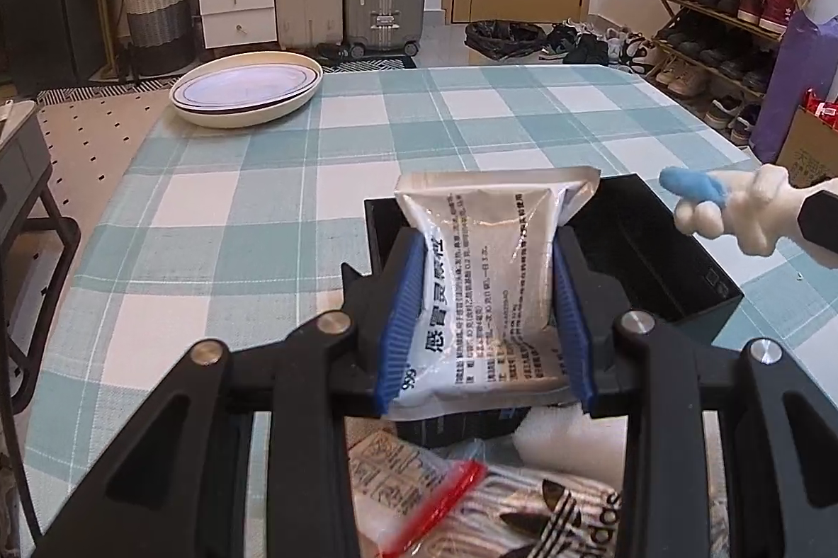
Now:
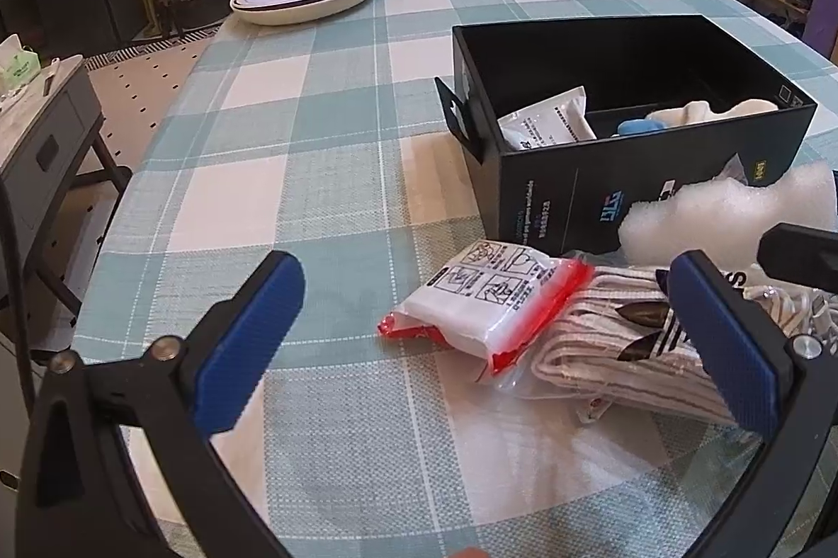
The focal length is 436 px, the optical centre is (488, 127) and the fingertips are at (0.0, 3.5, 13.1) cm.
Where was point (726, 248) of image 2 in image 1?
[610, 468]
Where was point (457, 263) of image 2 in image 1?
[358, 454]
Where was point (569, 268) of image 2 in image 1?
[461, 471]
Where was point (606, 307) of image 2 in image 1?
[493, 509]
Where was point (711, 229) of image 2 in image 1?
[596, 449]
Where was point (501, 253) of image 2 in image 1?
[397, 452]
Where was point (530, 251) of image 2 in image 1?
[424, 454]
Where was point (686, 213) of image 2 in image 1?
[575, 436]
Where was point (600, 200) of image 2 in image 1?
[496, 406]
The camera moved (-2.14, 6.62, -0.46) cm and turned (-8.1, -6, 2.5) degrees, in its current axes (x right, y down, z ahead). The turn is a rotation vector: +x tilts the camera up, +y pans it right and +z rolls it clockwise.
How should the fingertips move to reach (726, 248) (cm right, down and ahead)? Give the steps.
In image 1: (610, 468)
Lens distortion: too large to triangulate
Estimated depth ≈ 14.2 cm
Right of the camera ≈ 9.0 cm
Down from the camera ≈ 4.6 cm
From the fingertips = (right, down, depth) - fingertips = (9.0, 4.6, 14.2) - (0.0, 3.5, 13.1) = (9.0, 1.1, 1.1) cm
If I closed now, would that point be between the fingertips? no
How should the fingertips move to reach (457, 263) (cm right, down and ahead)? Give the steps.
In image 1: (358, 454)
Lens distortion: too large to triangulate
Estimated depth ≈ 17.2 cm
Right of the camera ≈ -1.3 cm
Down from the camera ≈ 5.6 cm
From the fingertips = (right, down, depth) - fingertips = (-1.3, 5.6, 17.2) - (0.0, 3.5, 13.1) = (-1.3, 2.1, 4.1) cm
If I closed now, would that point be between the fingertips? no
